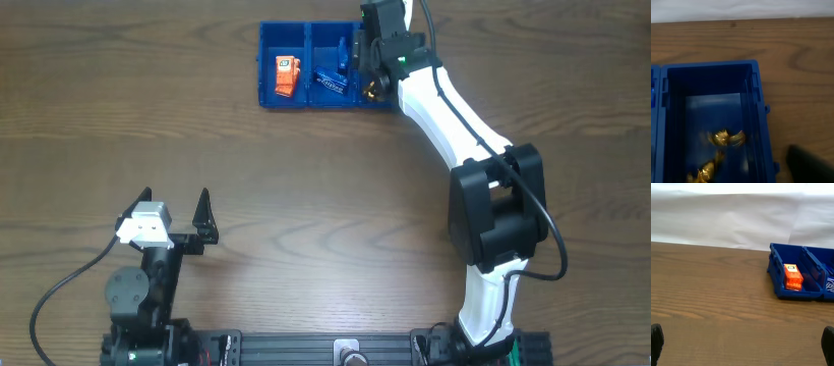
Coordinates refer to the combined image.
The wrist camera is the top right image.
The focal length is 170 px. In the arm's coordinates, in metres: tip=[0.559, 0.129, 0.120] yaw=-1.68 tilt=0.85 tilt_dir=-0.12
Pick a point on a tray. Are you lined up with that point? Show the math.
Tray: at (710, 66)
Going straight down, the gripper lands at: (719, 150)
Offset right in the image ≈ -0.012 m
Offset up in the image ≈ 0.079 m
Image right, in the arm's axes = (cos(yaw), sin(yaw)) = (cos(-1.68), sin(-1.68)) = (-0.109, -0.994)
Image up, in the arm's axes = (-sin(yaw), cos(yaw)) = (0.994, -0.109)
Move = offset right × image right + offset up × image up = -0.012 × (-0.109, -0.994) + 0.079 × (0.994, -0.109) = (0.080, 0.003) m
Target = tip + move = (0.559, 0.129) + (0.080, 0.003) = (0.639, 0.132) m
Length of the move = √(0.080² + 0.003²) = 0.080 m
Lined up (within 0.02 m)? 0.080 ≥ 0.02, so no
